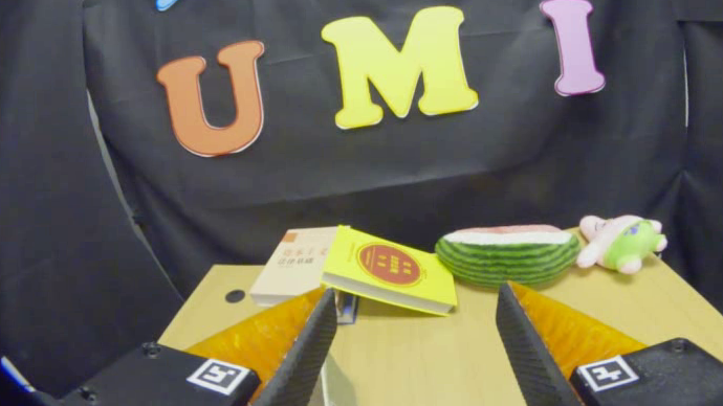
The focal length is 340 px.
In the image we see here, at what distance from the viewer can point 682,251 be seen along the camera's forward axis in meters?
0.785

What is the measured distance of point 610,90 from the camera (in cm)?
66.5

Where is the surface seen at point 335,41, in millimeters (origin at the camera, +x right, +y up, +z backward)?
(-71, 421, -694)

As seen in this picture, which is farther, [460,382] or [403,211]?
[403,211]

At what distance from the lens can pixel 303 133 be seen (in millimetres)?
782

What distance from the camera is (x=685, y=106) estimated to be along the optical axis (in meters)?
0.638

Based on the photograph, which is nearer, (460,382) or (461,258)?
(460,382)

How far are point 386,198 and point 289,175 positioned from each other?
0.807 ft

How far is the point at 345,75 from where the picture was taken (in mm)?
723

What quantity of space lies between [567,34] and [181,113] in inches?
40.49

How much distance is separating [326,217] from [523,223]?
52.1 cm

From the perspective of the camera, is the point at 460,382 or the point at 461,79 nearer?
the point at 460,382

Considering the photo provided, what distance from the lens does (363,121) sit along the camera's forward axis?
76.1cm

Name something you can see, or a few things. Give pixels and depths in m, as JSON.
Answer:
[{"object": "plush toy", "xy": [621, 242], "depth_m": 0.519}, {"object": "wooden table", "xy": [425, 389], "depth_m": 0.453}, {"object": "watermelon toy", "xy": [506, 254], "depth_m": 0.566}]

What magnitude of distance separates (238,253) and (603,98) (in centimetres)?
112.5

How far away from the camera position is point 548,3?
58.7 cm

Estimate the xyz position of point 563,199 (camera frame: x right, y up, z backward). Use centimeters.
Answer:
(54.1, -0.5, -80.1)

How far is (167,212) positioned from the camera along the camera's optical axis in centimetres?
90.6
